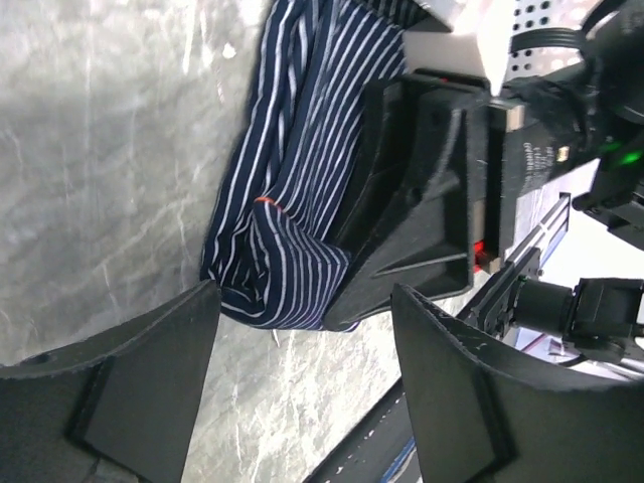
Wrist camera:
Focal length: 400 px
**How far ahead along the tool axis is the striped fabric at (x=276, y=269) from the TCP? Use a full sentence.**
Along where the gripper points, the separation between its tips and the striped fabric at (x=276, y=269) is 0.5 inches.

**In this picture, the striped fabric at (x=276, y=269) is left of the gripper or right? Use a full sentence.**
Relative to my fingers, the striped fabric at (x=276, y=269) is on my left.

